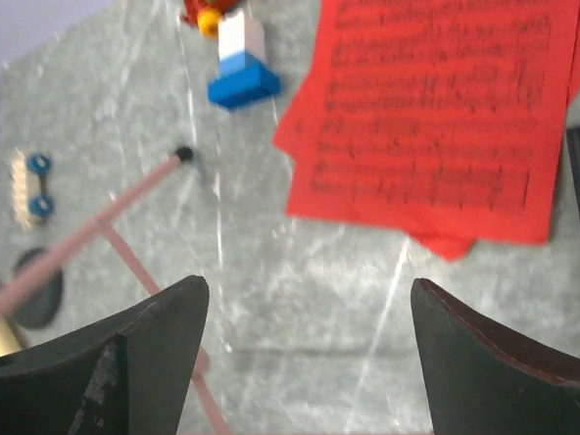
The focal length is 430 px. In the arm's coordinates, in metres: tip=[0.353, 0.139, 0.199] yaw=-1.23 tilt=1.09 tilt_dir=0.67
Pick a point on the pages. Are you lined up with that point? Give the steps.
Pages: pixel (439, 119)
Going straight down, the gripper lands at: (452, 287)
Offset right in the picture ≈ -0.004 m
Offset up in the picture ≈ 0.129 m
Picture right, in the arm's axes = (cos(yaw), sin(yaw)) = (cos(-1.23), sin(-1.23)) = (0.334, -0.942)
Picture up, in the arm's axes = (-sin(yaw), cos(yaw)) = (0.942, 0.334)
Move = offset right * picture right + offset up * picture up = -0.004 * (0.334, -0.942) + 0.129 * (0.942, 0.334) = (0.120, 0.047) m
Target = tip + move = (0.353, 0.139) + (0.120, 0.047) = (0.473, 0.186) m
Distance to move = sqrt(0.120^2 + 0.047^2) = 0.129 m
Lined up (within 0.02 m)? 0.129 >= 0.02, so no
